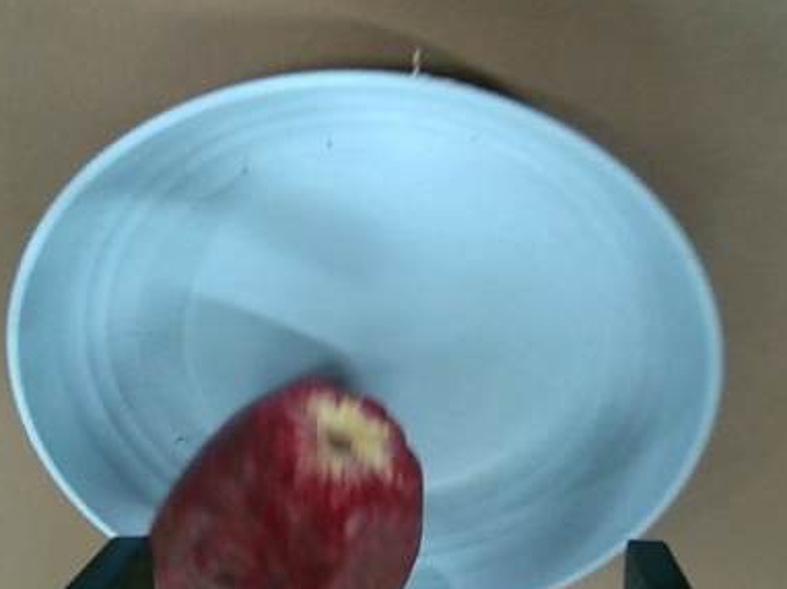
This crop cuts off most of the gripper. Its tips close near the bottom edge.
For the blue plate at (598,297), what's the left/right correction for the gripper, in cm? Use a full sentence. Taken left-right from the claw, the blue plate at (598,297) is located 6 centimeters to the right.
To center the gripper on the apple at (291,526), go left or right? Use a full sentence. For alignment with the apple at (291,526), the direction of travel is left.
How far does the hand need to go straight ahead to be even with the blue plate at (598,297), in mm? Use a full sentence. Measured along the approach axis, the fingertips are short of the blue plate at (598,297) by 79 millimeters.
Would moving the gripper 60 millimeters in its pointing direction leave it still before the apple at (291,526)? no
